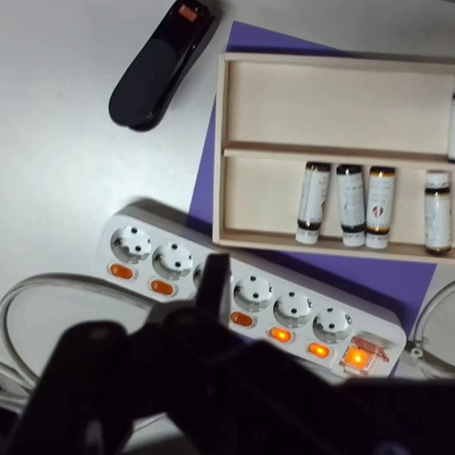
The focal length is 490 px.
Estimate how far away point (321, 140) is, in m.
0.467
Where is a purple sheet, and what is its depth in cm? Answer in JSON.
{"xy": [389, 281], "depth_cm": 50.2}
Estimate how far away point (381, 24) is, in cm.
44.2
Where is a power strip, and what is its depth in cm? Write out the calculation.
Position in the image: (330, 327)
Edges: (102, 236), (398, 356)
Size in pixels = sqrt((398 - 102)^2 + (356 - 236)^2) = 319 px
Real size: about 31.4 cm
Distance from the camera = focal length * real size / size in pixels = 490 * 31.4 / 319 = 48.2 cm
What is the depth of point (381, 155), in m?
0.456
